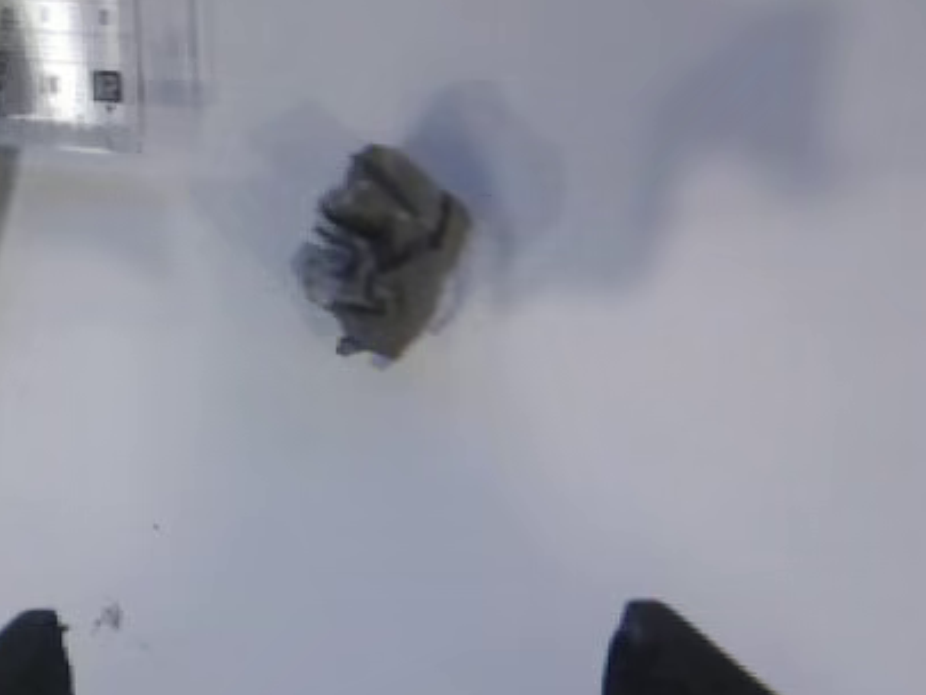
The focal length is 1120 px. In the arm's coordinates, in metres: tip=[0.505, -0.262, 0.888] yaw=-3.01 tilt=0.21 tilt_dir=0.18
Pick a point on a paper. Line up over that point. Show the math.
Paper: pixel (387, 245)
Where the gripper would land: (423, 341)
Error right in the picture: about -0.004 m
Error up in the picture: about 0.025 m
Picture right, in the arm's axes = (cos(yaw), sin(yaw)) = (cos(-3.01), sin(-3.01)) = (-0.991, -0.131)
Picture up, in the arm's axes = (-sin(yaw), cos(yaw)) = (0.131, -0.991)
Move = error right * picture right + error up * picture up = -0.004 * (-0.991, -0.131) + 0.025 * (0.131, -0.991) = (0.007, -0.024) m
New position = tip + move = (0.505, -0.262) + (0.007, -0.024) = (0.512, -0.286) m
Distance to move = sqrt(0.007^2 + (-0.024)^2) = 0.025 m
Lined up before the move (within 0.02 m)? 0.025 >= 0.02, so no
